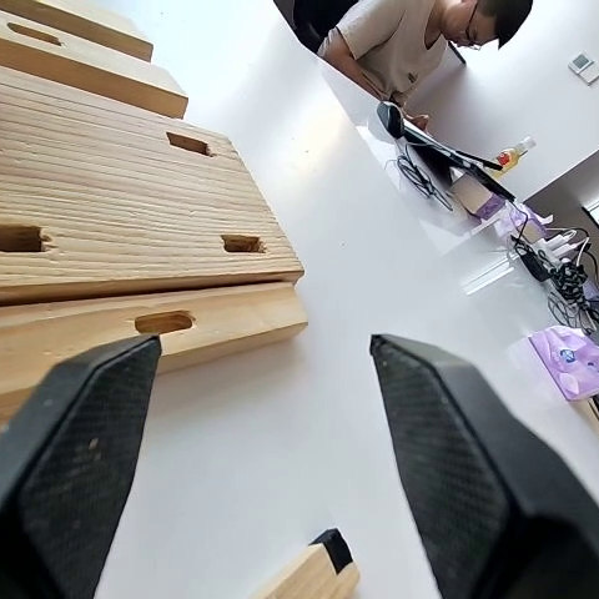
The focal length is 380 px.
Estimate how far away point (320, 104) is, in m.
0.598
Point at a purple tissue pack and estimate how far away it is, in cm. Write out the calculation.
Location: (580, 367)
Edges: (551, 373), (595, 345)
Apparent span = √((595 − 551)² + (373 − 345)²) = 52 px
True span ≈ 7.9 cm
Depth = focal length × true span / apparent span = 380 × 7.9 / 52 = 57.7 cm
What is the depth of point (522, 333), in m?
0.634
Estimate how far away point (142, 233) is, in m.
0.188
